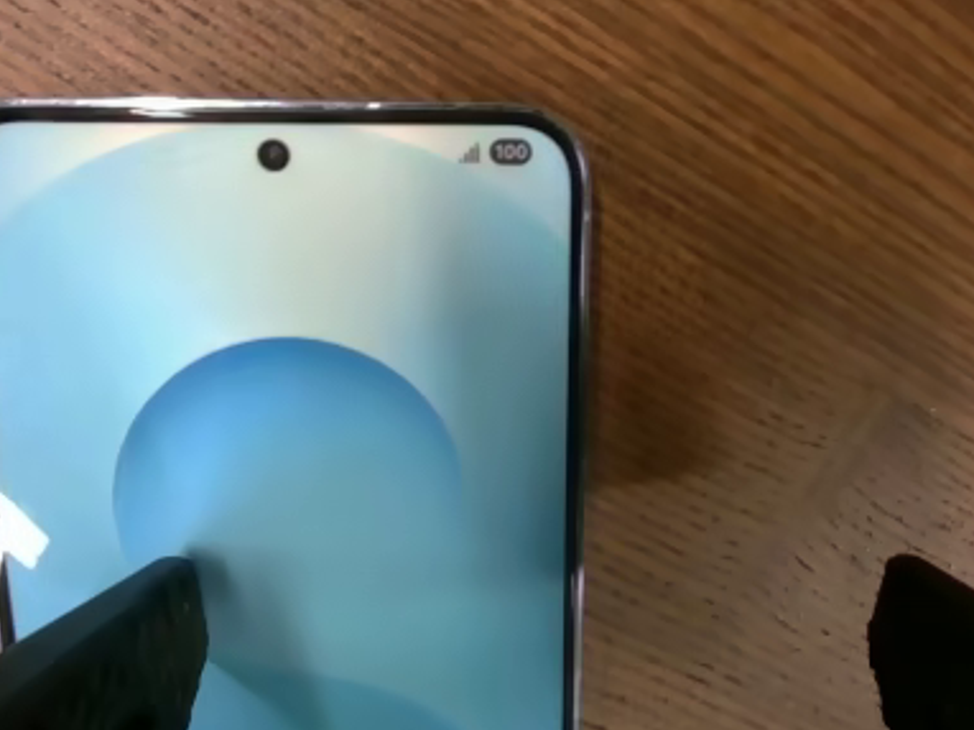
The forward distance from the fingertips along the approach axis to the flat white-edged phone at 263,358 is 1 centimetre.
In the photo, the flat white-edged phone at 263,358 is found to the left of the gripper.
